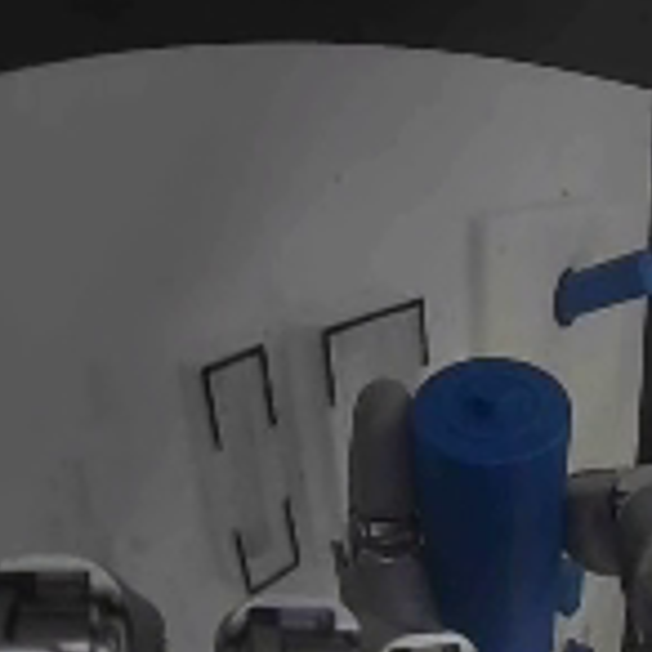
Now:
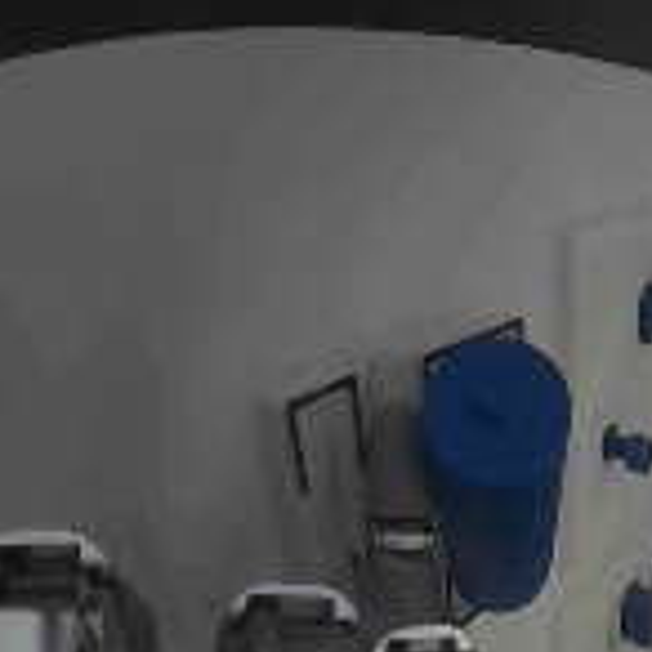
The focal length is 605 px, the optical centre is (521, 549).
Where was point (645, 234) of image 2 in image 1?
[562, 223]
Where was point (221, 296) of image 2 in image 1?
[151, 274]
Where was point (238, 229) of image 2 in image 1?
[167, 217]
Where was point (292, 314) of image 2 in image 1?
[214, 291]
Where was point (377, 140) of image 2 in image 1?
[294, 138]
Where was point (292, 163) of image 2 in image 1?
[216, 159]
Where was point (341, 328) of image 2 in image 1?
[259, 304]
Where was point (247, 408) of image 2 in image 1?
[173, 371]
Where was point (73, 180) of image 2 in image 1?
[27, 175]
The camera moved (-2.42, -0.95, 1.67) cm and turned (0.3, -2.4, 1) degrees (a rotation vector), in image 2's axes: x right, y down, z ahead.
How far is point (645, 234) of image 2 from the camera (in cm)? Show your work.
Match in image 1: (562, 223)
Lens distortion: too large to triangulate
Depth by eye ≈ 24.6 cm
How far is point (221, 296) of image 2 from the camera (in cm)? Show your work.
Match in image 1: (151, 274)
Lens distortion: too large to triangulate
Depth by eye ≈ 11.9 cm
